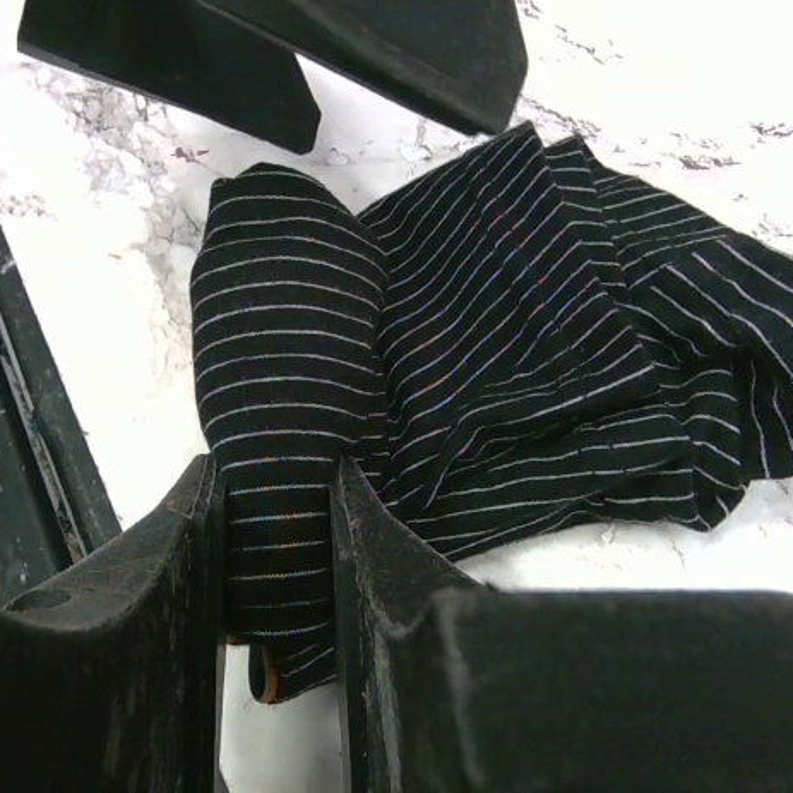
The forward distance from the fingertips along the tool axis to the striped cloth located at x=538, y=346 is 19 mm.
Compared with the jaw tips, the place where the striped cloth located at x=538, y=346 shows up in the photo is higher.
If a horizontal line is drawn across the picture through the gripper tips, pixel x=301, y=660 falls below it.
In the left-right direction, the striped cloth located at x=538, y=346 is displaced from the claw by 55 mm right.
